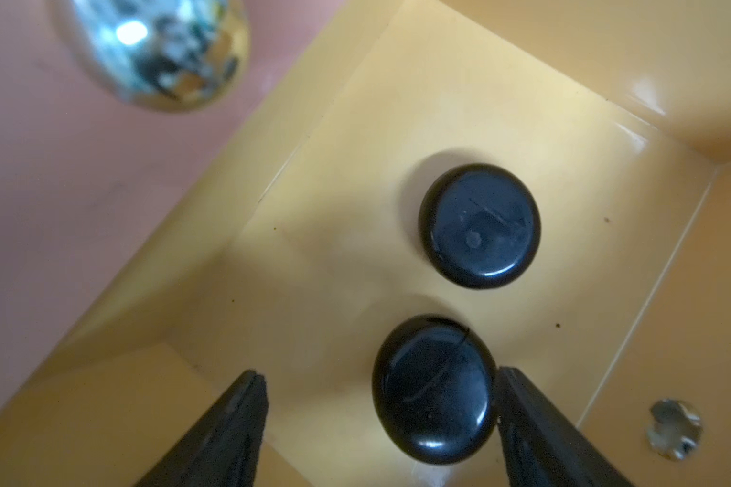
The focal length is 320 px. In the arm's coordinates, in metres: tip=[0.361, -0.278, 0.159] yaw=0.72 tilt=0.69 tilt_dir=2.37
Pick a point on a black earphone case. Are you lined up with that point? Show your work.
Black earphone case: at (436, 391)
Going straight down, the gripper lands at: (384, 358)
Offset right in the image ≈ 0.020 m
Offset up in the image ≈ -0.011 m
Image right, in the arm's axes = (cos(yaw), sin(yaw)) = (cos(0.72), sin(0.72)) = (0.752, 0.659)
Image up, in the arm's axes = (-sin(yaw), cos(yaw)) = (-0.659, 0.752)
Move = offset right × image right + offset up × image up = 0.020 × (0.752, 0.659) + (-0.011) × (-0.659, 0.752) = (0.022, 0.005) m
New position = tip + move = (0.361, -0.278) + (0.022, 0.005) = (0.383, -0.273) m
Length of the move = √(0.022² + 0.005²) = 0.023 m
Lined up (within 0.02 m)? 0.023 ≥ 0.02, so no
